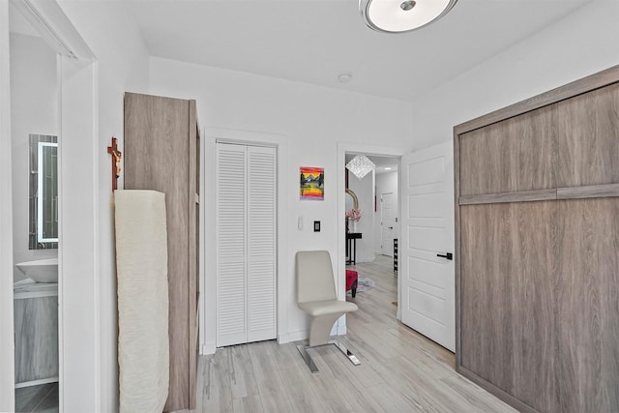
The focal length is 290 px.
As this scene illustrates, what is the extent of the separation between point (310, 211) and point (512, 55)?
225 centimetres

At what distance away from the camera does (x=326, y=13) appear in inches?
78.4

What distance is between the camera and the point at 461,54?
253 centimetres

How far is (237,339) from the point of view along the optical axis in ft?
9.32

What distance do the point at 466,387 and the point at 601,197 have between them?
161 cm

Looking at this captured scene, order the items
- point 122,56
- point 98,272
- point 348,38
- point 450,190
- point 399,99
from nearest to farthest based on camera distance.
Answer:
point 98,272, point 122,56, point 348,38, point 450,190, point 399,99

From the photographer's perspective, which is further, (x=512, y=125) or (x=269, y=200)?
(x=269, y=200)

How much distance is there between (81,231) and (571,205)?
8.36 feet

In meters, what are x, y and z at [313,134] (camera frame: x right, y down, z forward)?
(0.05, -0.78, 3.10)

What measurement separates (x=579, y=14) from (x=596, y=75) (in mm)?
810

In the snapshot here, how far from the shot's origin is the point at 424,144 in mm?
3369

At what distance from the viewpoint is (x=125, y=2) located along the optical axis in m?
1.78

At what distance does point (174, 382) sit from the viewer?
185 cm

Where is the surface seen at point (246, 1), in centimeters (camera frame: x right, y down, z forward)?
(-42, -136, 188)

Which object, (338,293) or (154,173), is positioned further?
(338,293)

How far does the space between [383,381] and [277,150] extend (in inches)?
90.1

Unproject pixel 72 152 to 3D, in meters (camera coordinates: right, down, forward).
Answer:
(-1.03, -0.24, 1.24)

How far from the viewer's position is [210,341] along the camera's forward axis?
2697 mm

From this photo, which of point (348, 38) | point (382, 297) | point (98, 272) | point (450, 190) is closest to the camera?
point (98, 272)

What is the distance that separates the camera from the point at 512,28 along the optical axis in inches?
85.1

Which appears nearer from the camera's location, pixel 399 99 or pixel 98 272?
pixel 98 272

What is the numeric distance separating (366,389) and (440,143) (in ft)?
8.12

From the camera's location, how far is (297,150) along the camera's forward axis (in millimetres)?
3025
